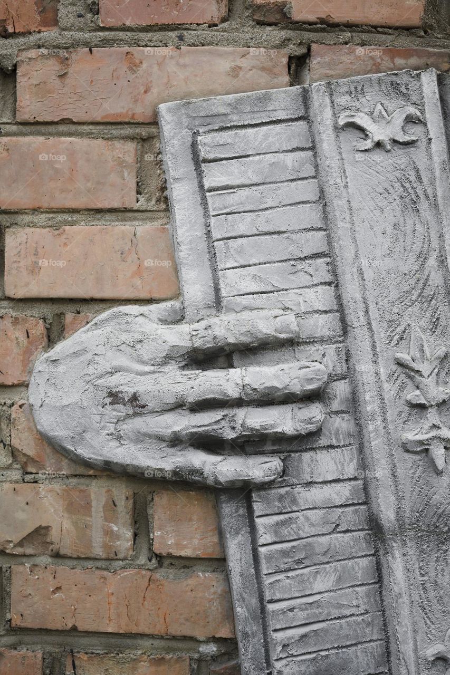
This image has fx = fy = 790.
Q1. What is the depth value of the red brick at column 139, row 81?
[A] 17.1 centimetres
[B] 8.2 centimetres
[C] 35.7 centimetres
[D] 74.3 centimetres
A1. [D]

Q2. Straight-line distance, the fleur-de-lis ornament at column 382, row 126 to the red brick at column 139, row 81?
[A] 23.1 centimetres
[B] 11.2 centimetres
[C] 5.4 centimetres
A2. [A]

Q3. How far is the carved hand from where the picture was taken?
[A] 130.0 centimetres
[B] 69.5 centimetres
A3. [B]

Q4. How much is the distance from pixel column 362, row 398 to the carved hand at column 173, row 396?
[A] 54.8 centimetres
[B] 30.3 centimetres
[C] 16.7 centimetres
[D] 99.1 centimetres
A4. [C]

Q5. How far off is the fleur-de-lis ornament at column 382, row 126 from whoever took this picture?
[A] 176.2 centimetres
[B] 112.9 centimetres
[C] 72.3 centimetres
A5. [C]

